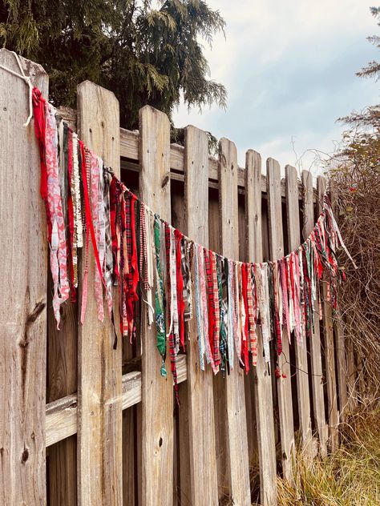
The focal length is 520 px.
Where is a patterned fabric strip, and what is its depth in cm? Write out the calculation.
Position in the image: (56, 214)
Endpoints: (46, 102), (58, 327)
Size in pixels = √((58 − 46)² + (327 − 102)²) = 225 px
Real size ≈ 65.1 cm
Distance from the camera = focal length × real size / size in pixels = 520 × 65.1 / 225 = 150.5 cm
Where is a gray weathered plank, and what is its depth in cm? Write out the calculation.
Position in the image: (97, 337)
Endpoints: (94, 84), (100, 503)
Size in pixels = √((100 − 94)² + (503 − 84)²) = 419 px
Real size ≈ 136.1 cm
Distance from the camera = focal length × real size / size in pixels = 520 × 136.1 / 419 = 168.9 cm
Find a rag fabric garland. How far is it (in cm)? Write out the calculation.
Position in the image: (171, 263)
Endpoints: (42, 196), (311, 335)
Size in pixels = √((311 − 42)² + (335 − 196)²) = 303 px
Real size ≈ 112.4 cm
Distance from the camera = focal length × real size / size in pixels = 520 × 112.4 / 303 = 192.9 cm
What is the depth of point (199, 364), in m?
2.158
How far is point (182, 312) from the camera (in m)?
1.985
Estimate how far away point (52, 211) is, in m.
1.512
